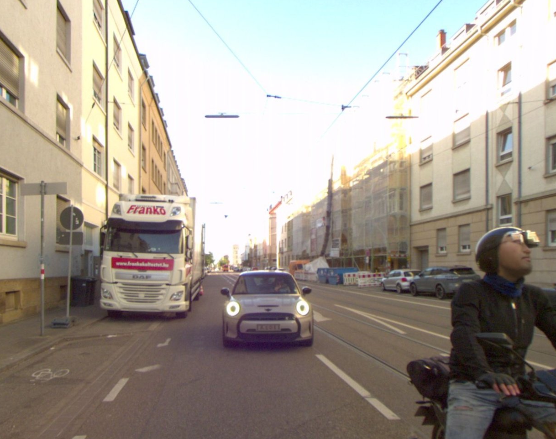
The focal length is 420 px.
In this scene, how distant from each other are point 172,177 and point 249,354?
4651cm

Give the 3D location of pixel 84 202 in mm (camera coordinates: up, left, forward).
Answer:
(650, 7794, 16084)

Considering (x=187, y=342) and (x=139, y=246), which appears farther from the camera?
(x=139, y=246)

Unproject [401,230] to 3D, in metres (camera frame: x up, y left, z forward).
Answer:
(-1.05, -9.52, 34.40)

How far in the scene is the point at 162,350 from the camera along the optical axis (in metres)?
7.89

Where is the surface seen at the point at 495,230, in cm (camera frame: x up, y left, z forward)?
(-73, -1129, 2340)

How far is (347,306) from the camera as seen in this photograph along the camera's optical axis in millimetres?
16630

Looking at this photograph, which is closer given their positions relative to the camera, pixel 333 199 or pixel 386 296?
pixel 386 296

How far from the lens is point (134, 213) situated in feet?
37.4

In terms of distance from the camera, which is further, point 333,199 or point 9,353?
point 333,199

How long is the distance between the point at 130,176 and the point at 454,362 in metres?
26.0

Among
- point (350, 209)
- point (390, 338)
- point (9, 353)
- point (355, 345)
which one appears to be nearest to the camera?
point (9, 353)

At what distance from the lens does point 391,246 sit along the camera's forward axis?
32004 mm

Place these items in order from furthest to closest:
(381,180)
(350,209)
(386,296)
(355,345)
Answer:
(350,209), (381,180), (386,296), (355,345)

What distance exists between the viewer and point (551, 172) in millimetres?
20274

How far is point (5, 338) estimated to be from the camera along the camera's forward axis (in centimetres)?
816

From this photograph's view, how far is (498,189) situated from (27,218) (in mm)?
22228

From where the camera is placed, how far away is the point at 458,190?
89.8 ft

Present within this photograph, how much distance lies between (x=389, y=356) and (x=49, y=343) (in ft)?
21.8

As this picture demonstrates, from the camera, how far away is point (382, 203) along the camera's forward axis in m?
33.5

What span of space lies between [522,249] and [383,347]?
16191 mm

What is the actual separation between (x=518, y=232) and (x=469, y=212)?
406 cm

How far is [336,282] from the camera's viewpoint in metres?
37.1
